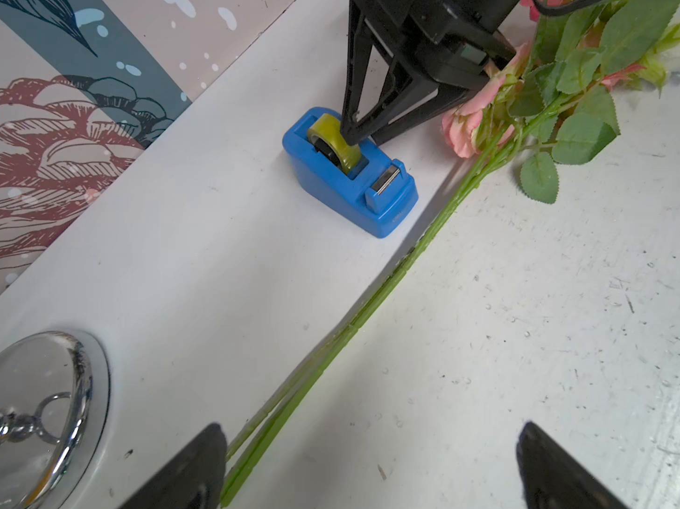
**Question:** Trimming one side off the image so that the bouquet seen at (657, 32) stays in, which side goes, the left or right?
**Answer:** left

**Question:** Splitting the photo down the middle, which half would be wrong to throw away if the bouquet is needed, left or right?
**Answer:** right

**Question:** Cutting away the image from the top down, is the blue plastic tape dispenser gone before the bouquet?
**Answer:** no

